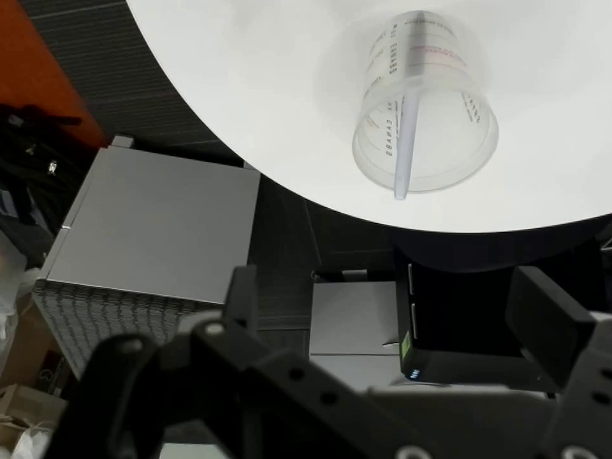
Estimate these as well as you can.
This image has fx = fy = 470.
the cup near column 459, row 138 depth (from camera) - 33.5 cm
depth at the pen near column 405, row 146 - 31.7 cm
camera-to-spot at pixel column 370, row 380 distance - 175.0 cm
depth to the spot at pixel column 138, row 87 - 129.0 cm
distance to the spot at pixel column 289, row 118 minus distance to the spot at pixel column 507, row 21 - 8.7 cm
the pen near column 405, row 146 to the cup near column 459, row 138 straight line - 4.6 cm
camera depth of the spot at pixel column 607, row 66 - 38.6 cm
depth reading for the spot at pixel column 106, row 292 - 112.7 cm
